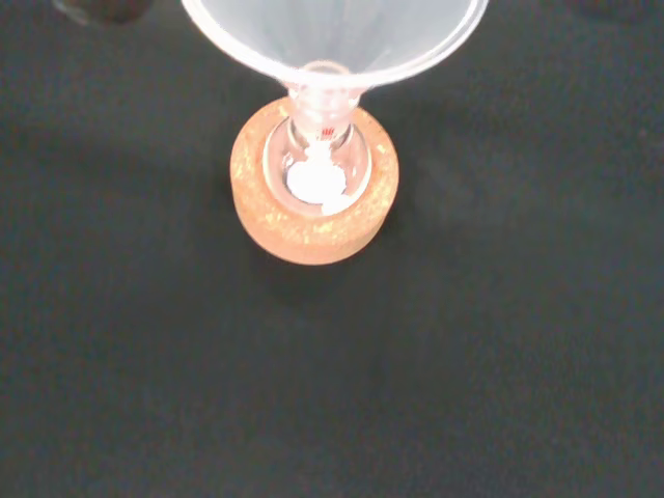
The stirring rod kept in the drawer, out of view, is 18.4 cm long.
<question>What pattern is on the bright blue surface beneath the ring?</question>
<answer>The surface is dark grey or black, and looks plain.</answer>
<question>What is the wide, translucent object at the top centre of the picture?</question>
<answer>It is a funnel.</answer>
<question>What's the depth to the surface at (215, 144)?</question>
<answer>324 mm</answer>
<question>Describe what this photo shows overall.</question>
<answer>A clear glass vessel sits in a round cork ring, with a translucent funnel in its neck and some bright white material visible inside. They stand on a plain dark surface. Two dark, blurry shapes are partly visible at the top corners.</answer>
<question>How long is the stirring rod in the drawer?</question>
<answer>The stirring rod is 18.4 cm long.</answer>
